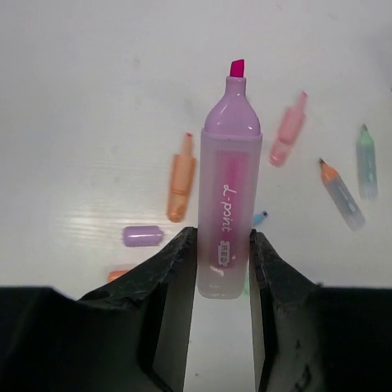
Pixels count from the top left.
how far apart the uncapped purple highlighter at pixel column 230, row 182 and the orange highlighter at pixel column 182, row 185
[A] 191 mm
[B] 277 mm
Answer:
B
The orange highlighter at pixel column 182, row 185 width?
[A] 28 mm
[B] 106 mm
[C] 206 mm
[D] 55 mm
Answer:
A
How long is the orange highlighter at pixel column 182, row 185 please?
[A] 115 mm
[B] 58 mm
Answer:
A
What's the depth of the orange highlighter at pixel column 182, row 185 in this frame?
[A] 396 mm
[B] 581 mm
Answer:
A
